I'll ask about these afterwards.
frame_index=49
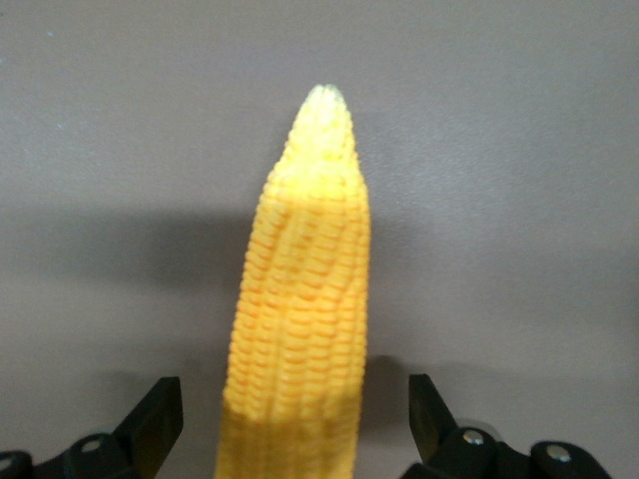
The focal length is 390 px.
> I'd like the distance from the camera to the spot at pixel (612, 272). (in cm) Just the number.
15.5
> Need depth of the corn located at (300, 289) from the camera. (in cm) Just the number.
12.4
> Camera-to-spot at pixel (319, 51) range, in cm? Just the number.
14.9
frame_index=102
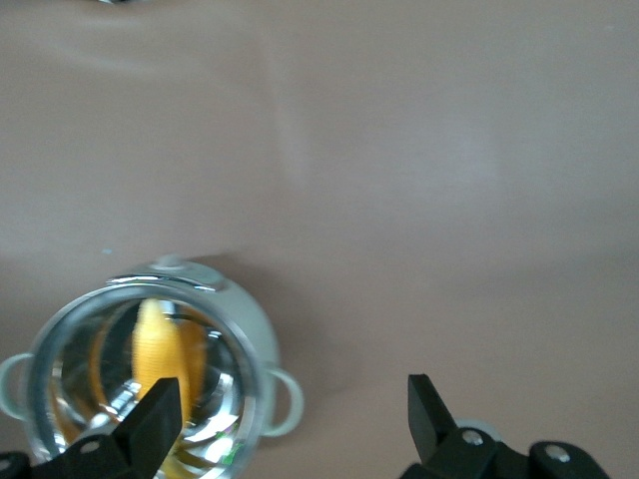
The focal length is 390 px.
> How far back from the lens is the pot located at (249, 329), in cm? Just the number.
39.6
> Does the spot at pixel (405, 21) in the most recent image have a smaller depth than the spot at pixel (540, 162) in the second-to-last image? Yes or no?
No.
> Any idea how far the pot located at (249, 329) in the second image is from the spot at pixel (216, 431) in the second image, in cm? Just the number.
12.8
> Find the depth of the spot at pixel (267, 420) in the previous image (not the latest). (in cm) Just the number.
12.4
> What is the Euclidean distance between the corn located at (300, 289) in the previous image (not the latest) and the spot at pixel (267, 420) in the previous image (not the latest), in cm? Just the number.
4.4
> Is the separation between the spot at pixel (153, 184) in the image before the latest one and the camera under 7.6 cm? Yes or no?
No.
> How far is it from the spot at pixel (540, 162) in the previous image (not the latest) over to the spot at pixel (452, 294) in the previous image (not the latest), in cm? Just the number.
6.3
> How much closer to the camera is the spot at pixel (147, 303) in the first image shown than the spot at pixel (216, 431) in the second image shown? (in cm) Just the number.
26.4
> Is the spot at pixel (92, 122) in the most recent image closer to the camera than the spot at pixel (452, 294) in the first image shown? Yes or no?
No.
